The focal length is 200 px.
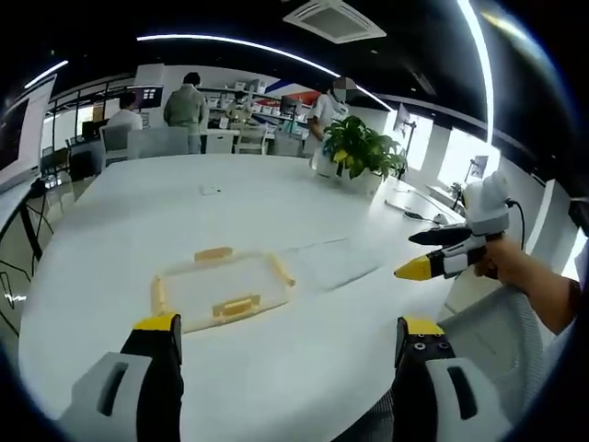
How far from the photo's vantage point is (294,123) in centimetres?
441.4

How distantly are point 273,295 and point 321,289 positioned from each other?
76 millimetres

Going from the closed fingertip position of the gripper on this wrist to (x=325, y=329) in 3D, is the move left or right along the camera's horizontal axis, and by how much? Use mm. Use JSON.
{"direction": "right", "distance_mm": 45}

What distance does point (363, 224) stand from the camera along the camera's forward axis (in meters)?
0.542

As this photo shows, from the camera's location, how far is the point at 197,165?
75.1 cm

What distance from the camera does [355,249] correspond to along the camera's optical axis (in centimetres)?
41.3

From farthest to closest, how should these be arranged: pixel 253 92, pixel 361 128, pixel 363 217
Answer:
pixel 253 92
pixel 361 128
pixel 363 217

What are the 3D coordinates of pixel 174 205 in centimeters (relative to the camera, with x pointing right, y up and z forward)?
(-29.0, 5.3, 41.4)

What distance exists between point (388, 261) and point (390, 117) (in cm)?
631.1

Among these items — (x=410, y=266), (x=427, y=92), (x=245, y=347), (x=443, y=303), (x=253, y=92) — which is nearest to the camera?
(x=245, y=347)

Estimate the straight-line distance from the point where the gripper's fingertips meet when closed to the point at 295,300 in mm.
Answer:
146

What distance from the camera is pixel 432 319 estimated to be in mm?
251

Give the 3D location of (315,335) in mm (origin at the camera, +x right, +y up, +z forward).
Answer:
(28, -134, 214)

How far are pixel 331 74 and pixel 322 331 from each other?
5921mm

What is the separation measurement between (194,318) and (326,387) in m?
0.172

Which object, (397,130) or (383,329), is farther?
(397,130)

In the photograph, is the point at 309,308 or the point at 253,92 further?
the point at 253,92

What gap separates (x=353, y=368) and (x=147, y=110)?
13.354 ft

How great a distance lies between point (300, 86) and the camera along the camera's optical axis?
481.7 cm

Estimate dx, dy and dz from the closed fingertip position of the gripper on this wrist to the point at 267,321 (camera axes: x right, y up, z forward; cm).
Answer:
(-2.9, -6.7, 9.6)

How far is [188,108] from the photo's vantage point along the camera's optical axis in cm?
187.6

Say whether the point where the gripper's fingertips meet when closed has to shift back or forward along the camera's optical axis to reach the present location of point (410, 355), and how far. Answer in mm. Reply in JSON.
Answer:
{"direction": "back", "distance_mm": 64}

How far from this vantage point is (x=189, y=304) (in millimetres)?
211

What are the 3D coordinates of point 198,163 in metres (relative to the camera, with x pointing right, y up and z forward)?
(-0.431, 0.293, 0.786)

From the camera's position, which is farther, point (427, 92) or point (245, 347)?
point (427, 92)

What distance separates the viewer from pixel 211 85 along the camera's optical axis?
12.618ft

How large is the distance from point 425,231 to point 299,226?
273mm
